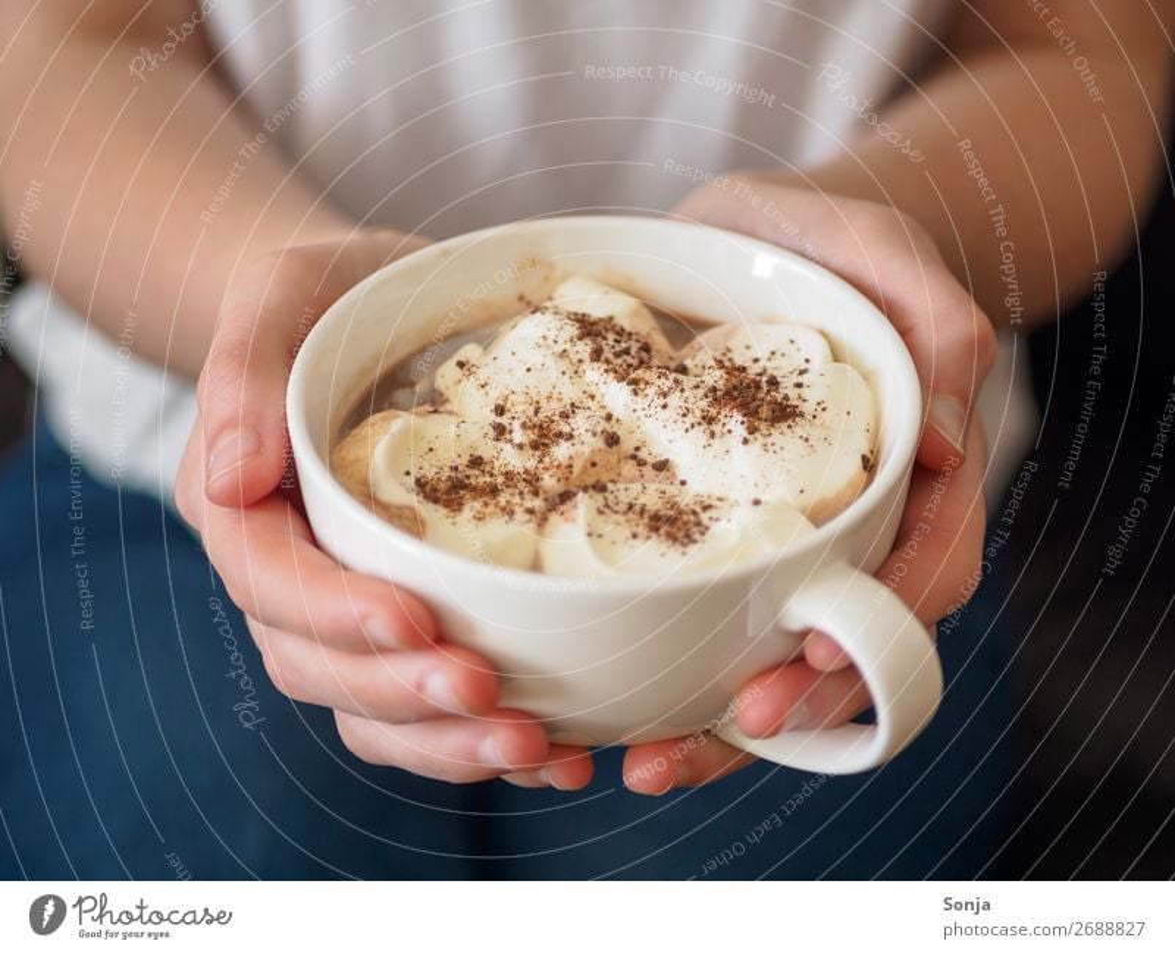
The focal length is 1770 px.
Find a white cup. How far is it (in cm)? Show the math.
Pixel: (636, 621)
Edge pixels: (350, 291), (927, 718)
Apparent size = sqrt((927 - 350)^2 + (718 - 291)^2) = 718 px
Real size: about 13.0 cm
Depth = focal length * real size / apparent size = 1770 * 13.0 / 718 = 32.0 cm
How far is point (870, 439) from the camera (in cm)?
34.0
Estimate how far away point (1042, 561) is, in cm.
43.9
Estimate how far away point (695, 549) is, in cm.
31.3
